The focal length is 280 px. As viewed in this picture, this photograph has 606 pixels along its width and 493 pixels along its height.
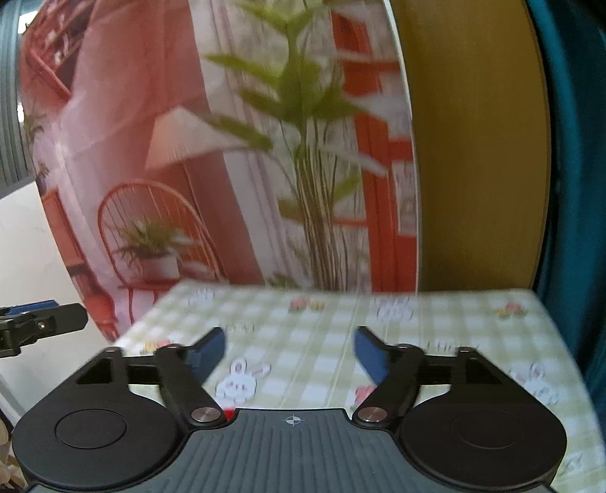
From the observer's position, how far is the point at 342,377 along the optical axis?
431 mm

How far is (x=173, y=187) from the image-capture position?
26.29 inches

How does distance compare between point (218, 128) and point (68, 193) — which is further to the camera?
point (68, 193)

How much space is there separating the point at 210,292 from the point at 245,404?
1.295 feet

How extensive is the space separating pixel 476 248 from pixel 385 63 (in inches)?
16.98

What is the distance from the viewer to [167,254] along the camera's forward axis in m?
0.81

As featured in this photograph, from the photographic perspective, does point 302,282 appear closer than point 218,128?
No

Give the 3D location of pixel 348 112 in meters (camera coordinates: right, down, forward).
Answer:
(0.112, -0.294, 0.485)

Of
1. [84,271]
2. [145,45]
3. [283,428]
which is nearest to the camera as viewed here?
[283,428]

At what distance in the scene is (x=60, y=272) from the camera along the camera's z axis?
3.338ft

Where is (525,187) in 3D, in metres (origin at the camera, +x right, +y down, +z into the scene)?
(0.488, -0.161, 0.422)

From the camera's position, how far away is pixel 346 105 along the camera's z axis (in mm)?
478

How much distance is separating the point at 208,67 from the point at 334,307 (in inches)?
23.38

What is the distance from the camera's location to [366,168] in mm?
534

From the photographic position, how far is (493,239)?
50.8 cm

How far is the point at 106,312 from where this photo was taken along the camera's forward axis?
100.7 cm

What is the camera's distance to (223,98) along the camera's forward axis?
521 mm

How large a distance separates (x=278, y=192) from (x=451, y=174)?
0.38 metres

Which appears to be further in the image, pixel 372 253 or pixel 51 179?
pixel 51 179

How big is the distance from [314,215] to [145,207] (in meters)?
0.47

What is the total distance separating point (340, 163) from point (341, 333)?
0.34 metres

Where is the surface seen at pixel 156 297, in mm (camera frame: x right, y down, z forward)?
(-470, 113, 930)

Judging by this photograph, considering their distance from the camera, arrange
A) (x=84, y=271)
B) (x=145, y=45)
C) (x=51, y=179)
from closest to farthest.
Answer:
(x=145, y=45) < (x=51, y=179) < (x=84, y=271)
